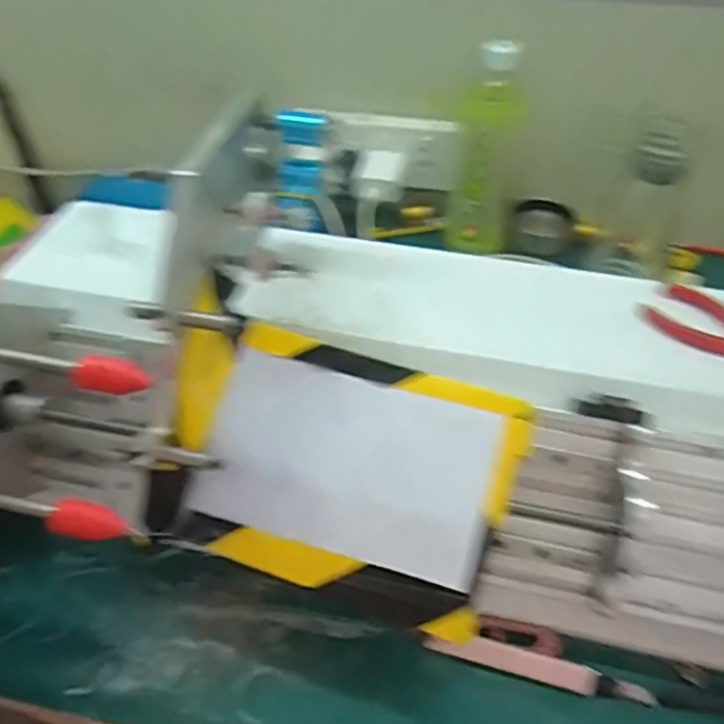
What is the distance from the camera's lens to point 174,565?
46.5cm

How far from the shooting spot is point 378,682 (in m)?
0.42

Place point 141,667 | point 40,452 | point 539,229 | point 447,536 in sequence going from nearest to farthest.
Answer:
1. point 447,536
2. point 141,667
3. point 40,452
4. point 539,229

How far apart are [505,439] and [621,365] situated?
0.10 m

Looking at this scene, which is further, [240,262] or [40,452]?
[40,452]

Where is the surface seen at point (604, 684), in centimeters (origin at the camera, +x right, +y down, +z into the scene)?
(15.3, 20.3, 40.3)

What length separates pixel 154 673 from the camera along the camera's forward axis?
415 millimetres

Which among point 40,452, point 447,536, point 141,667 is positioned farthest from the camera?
point 40,452

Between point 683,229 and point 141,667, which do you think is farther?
point 683,229

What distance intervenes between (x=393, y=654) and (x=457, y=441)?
0.16 m

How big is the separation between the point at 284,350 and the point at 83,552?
22.0cm

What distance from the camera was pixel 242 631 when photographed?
0.43 metres

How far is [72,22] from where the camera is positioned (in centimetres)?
80.6

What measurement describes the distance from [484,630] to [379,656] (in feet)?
0.24

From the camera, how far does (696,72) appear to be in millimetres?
637

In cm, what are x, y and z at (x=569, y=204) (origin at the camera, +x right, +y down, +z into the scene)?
(23.4, -17.8, 72.0)

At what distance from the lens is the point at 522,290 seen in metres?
0.47

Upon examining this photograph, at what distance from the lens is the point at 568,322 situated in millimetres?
450

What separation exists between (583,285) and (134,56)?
74.6 centimetres

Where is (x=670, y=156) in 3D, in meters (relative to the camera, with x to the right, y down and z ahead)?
(0.270, -0.180, 0.560)

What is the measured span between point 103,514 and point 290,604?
14.8 cm

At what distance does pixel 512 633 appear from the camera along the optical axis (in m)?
0.42

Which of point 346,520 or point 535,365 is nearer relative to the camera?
point 346,520
